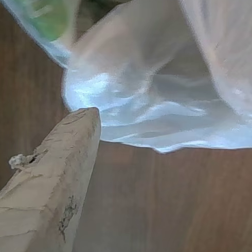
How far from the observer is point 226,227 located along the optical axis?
20.66 inches

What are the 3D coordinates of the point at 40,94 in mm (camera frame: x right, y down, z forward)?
(-121, -45, 521)

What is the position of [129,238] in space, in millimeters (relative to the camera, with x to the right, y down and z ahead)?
(6, 194, 578)

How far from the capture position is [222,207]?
51.3 centimetres

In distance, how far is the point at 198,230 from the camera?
0.540 meters

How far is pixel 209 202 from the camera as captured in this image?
20.26 inches

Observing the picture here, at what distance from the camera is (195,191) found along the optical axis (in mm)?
511

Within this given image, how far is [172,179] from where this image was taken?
1.683ft

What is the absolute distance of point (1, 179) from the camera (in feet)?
1.964

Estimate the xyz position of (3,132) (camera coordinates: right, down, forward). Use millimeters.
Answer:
(-184, 10, 562)

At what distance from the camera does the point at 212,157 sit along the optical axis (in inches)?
19.04

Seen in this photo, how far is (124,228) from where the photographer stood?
57.1 centimetres
